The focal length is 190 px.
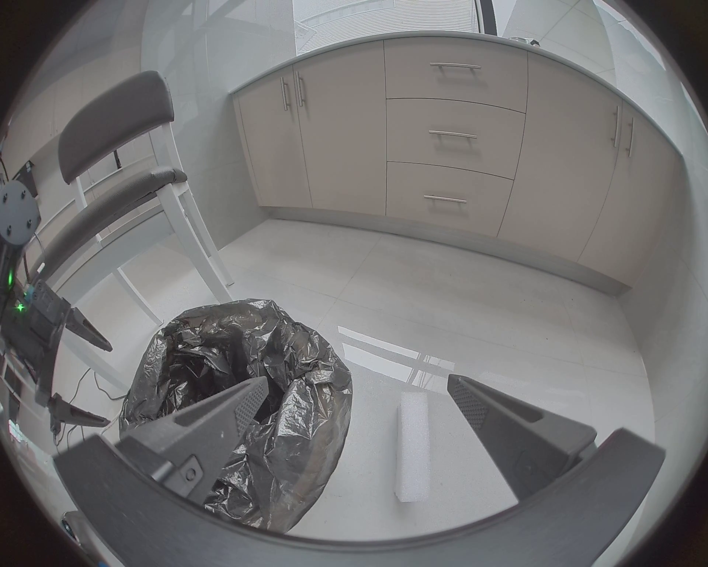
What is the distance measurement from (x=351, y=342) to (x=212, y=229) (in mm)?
920

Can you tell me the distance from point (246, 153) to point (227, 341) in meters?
1.094

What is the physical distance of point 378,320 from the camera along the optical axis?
51.4cm

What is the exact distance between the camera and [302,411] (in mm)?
134

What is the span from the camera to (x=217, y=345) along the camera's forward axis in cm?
20.0

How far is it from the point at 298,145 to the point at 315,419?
94.6cm

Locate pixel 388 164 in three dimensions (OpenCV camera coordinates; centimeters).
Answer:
(12.6, -44.1, 62.7)

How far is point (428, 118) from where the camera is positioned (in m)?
0.467

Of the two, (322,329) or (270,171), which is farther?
(270,171)

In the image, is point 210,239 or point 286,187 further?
point 286,187

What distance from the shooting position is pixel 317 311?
55.1cm

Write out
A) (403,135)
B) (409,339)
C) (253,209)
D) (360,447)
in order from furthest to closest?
(253,209), (403,135), (409,339), (360,447)

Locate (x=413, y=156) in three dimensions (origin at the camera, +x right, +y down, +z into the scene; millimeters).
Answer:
(208, -442, 572)

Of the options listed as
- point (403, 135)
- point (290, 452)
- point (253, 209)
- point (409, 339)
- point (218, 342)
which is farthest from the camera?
point (253, 209)

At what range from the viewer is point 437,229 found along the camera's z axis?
2.472 feet

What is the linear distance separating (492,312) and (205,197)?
128.2 cm

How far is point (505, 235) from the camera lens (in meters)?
0.587

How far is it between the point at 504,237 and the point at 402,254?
0.406 m

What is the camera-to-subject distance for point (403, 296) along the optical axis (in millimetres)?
577

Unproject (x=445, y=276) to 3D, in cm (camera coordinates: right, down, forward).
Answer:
(32.4, -2.8, 63.6)

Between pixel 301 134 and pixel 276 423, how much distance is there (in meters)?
0.942

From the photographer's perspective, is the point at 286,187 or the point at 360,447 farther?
the point at 286,187

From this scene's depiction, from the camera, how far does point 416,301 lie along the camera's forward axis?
558mm
